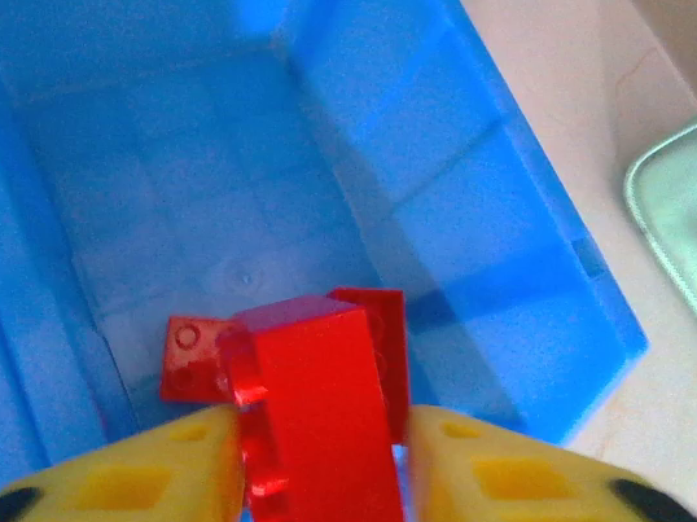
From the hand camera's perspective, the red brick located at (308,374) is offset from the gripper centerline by 1.7 centimetres up.
